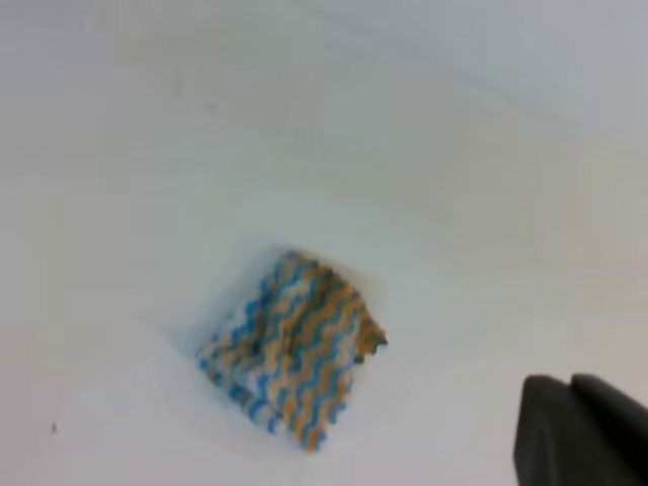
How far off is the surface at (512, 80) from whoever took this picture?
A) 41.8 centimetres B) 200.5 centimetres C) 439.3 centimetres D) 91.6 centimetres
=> A) 41.8 centimetres
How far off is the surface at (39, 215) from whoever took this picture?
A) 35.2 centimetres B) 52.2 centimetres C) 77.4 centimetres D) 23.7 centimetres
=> A) 35.2 centimetres
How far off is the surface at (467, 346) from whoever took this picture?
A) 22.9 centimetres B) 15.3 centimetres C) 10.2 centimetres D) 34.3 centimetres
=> D) 34.3 centimetres
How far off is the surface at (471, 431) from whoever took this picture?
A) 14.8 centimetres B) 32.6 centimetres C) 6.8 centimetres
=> B) 32.6 centimetres
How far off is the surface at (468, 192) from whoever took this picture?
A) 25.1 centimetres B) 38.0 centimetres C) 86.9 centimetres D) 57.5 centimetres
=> B) 38.0 centimetres
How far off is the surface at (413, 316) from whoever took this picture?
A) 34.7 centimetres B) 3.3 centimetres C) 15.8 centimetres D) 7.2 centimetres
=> A) 34.7 centimetres
